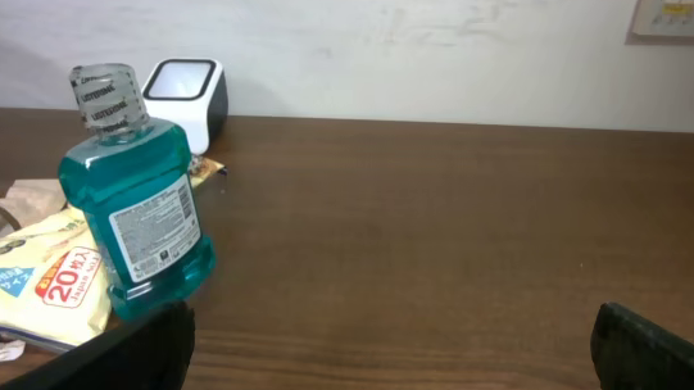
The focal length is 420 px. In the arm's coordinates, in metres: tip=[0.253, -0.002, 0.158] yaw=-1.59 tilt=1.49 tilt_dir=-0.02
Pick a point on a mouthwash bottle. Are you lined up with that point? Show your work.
Mouthwash bottle: pixel (131, 202)
Going straight down, the gripper lands: below the image
Offset right in the image ≈ -0.160 m
Offset up in the image ≈ 0.145 m
Image right, in the arm's axes = (cos(yaw), sin(yaw)) = (cos(-1.59), sin(-1.59)) = (-0.019, -1.000)
Image up, in the arm's axes = (-sin(yaw), cos(yaw)) = (1.000, -0.019)
Move = offset right × image right + offset up × image up = -0.160 × (-0.019, -1.000) + 0.145 × (1.000, -0.019) = (0.148, 0.157) m
Goal = tip + move = (0.253, -0.002) + (0.148, 0.157) = (0.401, 0.155) m
Length of the move = √(0.148² + 0.157²) = 0.216 m
Lined up (within 0.02 m)? 0.216 ≥ 0.02, so no
